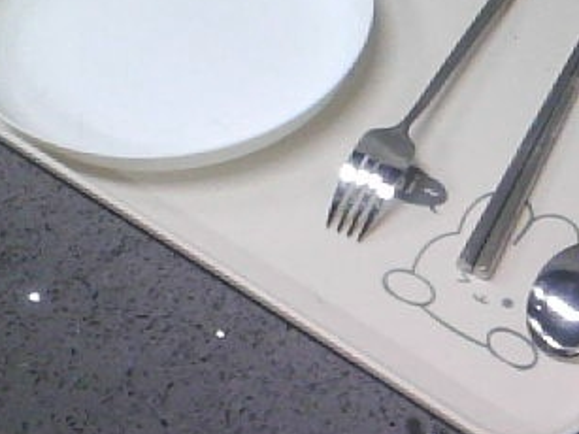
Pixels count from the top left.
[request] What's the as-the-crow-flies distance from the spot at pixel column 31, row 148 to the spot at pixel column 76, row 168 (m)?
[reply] 0.020 meters.
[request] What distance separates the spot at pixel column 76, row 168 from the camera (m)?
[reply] 0.396 meters.
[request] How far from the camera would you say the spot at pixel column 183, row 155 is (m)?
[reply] 0.376 meters.
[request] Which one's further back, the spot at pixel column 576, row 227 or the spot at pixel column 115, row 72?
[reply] The spot at pixel column 115, row 72.
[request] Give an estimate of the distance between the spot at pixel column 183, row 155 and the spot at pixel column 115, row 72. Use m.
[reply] 0.072 meters.
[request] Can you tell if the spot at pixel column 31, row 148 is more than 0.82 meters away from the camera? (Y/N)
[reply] N.
